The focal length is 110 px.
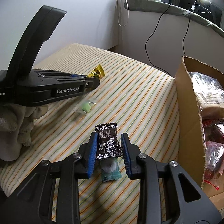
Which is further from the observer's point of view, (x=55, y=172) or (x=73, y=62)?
(x=73, y=62)

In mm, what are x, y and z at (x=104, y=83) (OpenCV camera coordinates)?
(-15, -55, 199)

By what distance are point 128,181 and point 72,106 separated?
5.73 inches

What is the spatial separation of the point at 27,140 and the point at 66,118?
0.246ft

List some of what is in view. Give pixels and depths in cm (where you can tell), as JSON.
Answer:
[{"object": "teal wrapped candy", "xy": [110, 170], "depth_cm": 11.6}, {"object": "clear wrapper", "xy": [86, 107]}, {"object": "open cardboard box", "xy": [189, 112], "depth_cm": 11.4}, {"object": "black candy packet", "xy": [107, 147], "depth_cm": 11.5}]

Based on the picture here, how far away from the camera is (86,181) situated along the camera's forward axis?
11.0cm

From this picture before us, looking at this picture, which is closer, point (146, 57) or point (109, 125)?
point (109, 125)

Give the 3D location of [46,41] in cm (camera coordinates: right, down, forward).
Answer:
(-23.4, -25.2, 26.4)

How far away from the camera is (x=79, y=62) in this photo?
9.67 inches

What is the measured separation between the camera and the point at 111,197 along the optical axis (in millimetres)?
99

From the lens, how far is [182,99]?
148 mm

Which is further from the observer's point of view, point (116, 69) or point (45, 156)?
point (116, 69)

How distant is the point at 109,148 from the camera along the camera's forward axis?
114 mm

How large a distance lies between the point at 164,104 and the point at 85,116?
0.137 metres

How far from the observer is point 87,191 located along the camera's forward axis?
0.337 ft

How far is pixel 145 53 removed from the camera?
48.5 centimetres

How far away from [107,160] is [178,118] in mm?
133

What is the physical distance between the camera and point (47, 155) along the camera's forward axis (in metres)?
0.125
